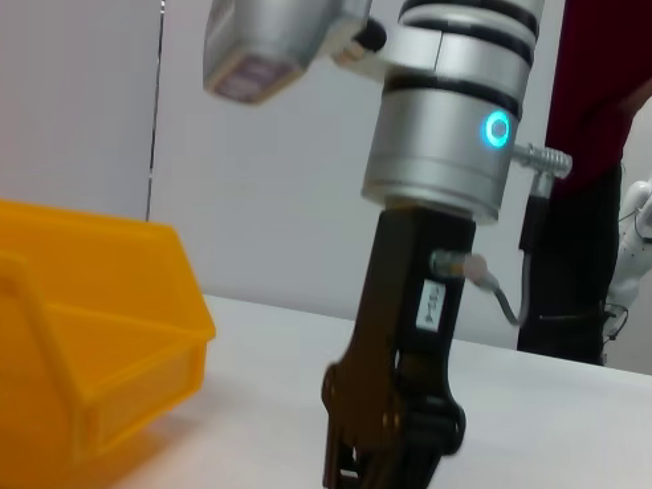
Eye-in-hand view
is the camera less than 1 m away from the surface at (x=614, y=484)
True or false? true
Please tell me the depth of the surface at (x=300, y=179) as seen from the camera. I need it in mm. 823
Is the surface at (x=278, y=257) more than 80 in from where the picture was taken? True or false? false
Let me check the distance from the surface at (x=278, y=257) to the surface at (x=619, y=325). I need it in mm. 1312
